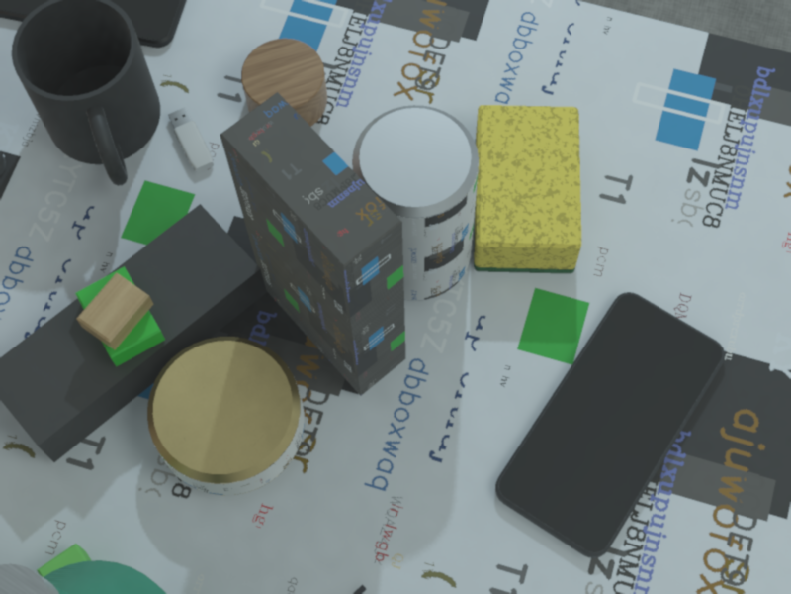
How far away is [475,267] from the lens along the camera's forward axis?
2.565 ft

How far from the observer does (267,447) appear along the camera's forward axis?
0.710m

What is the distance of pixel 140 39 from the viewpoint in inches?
33.18

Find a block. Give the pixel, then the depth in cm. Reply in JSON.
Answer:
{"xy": [115, 311], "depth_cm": 70.9}

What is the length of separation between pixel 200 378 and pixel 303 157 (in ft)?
0.579

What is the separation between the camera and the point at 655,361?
0.753 meters

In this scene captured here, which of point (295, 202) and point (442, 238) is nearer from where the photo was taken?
point (295, 202)

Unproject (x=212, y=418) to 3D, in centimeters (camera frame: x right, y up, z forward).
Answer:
(-10.1, -6.7, 71.7)

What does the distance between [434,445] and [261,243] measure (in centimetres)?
15.4

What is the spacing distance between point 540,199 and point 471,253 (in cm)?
5.8

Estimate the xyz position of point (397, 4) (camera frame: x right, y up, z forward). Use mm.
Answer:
(2, 192, 858)

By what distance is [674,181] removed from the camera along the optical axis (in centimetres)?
80.6

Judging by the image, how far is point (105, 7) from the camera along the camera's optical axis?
2.540 feet

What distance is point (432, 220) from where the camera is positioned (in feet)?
2.215

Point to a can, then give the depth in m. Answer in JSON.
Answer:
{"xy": [423, 191], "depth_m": 0.670}

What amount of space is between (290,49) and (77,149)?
5.69 inches

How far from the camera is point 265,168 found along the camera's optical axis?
1.977ft

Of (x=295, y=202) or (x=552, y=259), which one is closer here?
(x=295, y=202)
